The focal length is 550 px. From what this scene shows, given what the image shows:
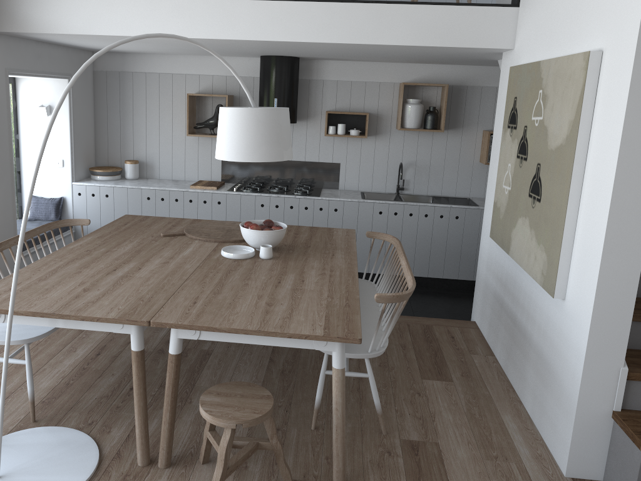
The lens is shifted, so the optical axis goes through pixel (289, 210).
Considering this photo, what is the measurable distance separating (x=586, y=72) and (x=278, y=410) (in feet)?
7.76

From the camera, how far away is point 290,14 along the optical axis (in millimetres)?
4087

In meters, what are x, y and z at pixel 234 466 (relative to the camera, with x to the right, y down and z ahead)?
(-0.23, 1.08, 2.33)

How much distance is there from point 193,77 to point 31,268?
3.57m

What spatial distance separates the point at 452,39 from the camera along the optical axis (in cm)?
400

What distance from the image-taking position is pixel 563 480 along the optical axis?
2661mm

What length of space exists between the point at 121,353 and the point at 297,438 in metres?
1.47

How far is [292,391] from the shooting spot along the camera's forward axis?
3.36 m

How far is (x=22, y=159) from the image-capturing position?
19.5 ft

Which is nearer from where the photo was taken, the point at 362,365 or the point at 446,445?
the point at 446,445

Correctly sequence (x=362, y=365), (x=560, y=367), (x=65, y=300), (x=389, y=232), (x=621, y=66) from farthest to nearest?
(x=389, y=232)
(x=362, y=365)
(x=560, y=367)
(x=65, y=300)
(x=621, y=66)

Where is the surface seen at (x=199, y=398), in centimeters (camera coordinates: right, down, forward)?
(-52, 110, 324)

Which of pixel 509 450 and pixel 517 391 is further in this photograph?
pixel 517 391

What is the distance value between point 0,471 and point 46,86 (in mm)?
4247

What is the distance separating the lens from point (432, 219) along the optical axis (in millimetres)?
5609

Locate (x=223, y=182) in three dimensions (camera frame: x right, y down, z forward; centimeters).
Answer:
(-73, -32, 618)

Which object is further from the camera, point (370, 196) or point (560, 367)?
point (370, 196)

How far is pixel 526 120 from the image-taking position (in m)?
3.43

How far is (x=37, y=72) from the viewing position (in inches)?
201

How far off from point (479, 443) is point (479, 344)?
4.22 ft

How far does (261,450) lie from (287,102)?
3744mm

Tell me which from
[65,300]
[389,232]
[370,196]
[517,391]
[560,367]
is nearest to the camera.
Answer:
[65,300]

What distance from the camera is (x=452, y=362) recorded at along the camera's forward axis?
382 cm
